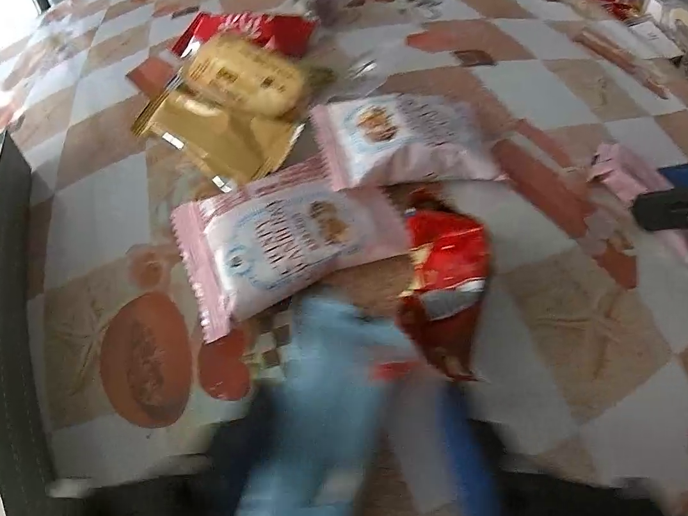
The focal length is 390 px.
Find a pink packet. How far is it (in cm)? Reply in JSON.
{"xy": [265, 239], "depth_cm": 12.7}
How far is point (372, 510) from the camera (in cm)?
10.8
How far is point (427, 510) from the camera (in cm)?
10.7
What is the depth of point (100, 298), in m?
0.140
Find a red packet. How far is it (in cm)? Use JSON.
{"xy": [440, 306], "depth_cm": 10.5}
